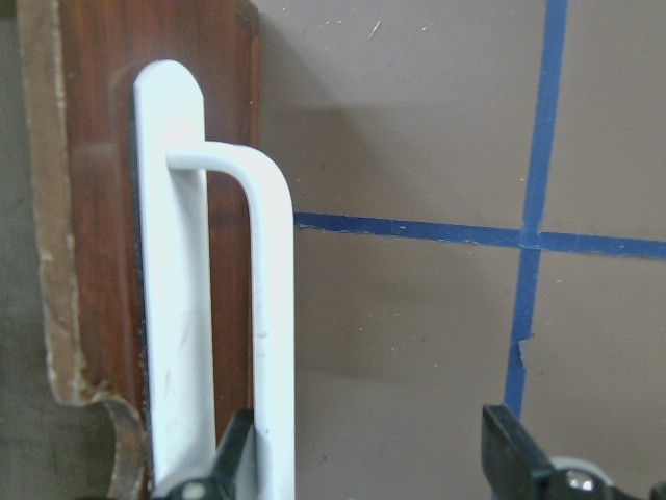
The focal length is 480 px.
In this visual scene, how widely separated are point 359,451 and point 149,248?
212 mm

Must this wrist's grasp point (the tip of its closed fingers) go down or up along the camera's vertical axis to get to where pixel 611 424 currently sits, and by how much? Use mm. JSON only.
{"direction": "down", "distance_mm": 32}

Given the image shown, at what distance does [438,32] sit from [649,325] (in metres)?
0.18

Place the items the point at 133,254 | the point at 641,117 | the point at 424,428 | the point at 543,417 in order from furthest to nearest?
the point at 424,428, the point at 543,417, the point at 641,117, the point at 133,254

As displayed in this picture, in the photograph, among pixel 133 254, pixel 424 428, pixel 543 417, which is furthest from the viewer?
pixel 424 428

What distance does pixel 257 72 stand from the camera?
0.28 meters

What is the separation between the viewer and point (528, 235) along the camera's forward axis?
253mm

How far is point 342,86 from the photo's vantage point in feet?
0.90

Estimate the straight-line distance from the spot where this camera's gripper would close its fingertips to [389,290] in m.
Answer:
0.13

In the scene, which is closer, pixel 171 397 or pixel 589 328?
pixel 171 397

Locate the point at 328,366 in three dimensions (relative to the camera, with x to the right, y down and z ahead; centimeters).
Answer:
(-0.4, 7.1, 29.9)

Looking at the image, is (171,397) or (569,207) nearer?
(171,397)

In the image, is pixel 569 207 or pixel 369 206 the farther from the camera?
pixel 369 206

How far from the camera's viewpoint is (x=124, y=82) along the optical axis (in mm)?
138

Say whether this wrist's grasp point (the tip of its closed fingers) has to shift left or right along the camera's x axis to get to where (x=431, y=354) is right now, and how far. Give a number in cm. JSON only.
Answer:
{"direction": "right", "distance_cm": 4.3}

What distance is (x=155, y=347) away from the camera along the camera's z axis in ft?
0.48

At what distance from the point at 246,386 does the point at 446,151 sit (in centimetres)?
17.0

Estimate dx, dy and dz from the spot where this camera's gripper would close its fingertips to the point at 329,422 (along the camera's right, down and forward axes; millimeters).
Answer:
(-15, 49, 143)

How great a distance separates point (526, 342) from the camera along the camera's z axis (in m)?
0.26

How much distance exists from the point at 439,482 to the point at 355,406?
0.215 ft

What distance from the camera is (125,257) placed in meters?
0.14

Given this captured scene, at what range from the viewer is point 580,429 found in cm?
25.7

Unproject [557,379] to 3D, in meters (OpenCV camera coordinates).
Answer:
(0.119, 0.068, 0.257)

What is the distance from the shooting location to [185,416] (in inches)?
6.13

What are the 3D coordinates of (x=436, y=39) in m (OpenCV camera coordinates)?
(0.054, -0.112, 0.255)

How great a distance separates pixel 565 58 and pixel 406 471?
244 millimetres

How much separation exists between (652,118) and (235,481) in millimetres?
240
